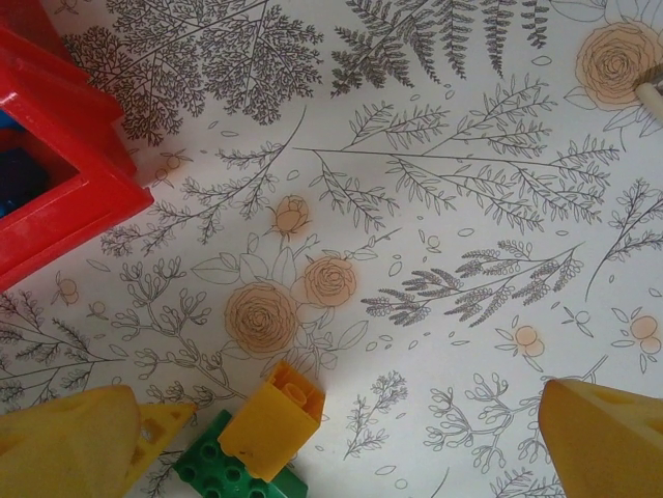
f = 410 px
<question>The green lego at (212, 472) needs to end up where the orange-yellow brick at (280, 417) is; how far left/right, up/down and forward/back should it go by the camera's axes? A rough figure will do.</question>
<answer>right by 0.04 m, then up by 0.03 m, then back by 0.02 m</answer>
<question>Does the orange-yellow brick at (280, 417) measure more than 0.02 m in width?</question>
<answer>yes</answer>
